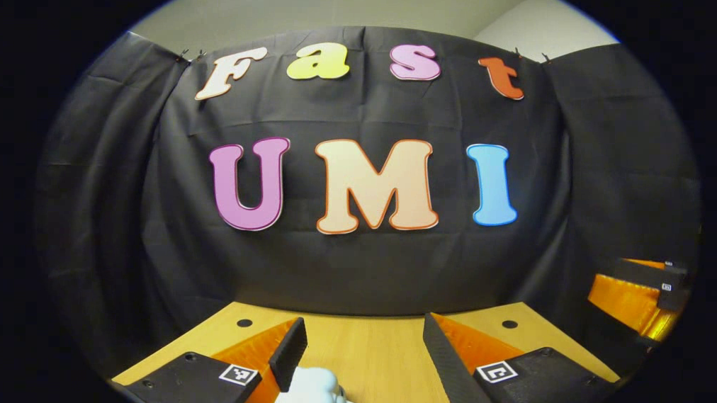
Measure the straight-line distance from point 273,355 to point 215,211. Answer in metres. Use a full sentence.
=> The actual distance between point 273,355 and point 215,211 is close to 0.724 metres.
Point 182,176 and point 275,81: distance? Answer in metres. Use a full sentence.
=> The real-world distance between point 182,176 and point 275,81 is approximately 0.512 metres.
If I'm looking through this camera, how far away is point 275,81? Answer in metres. Use a full sentence.
=> In this image, the depth of point 275,81 is roughly 0.649 metres.
Given point 273,355 and point 182,176, return the one closer to the camera. Use a full sentence.
=> Of point 273,355 and point 182,176, the shallower in depth is point 273,355.
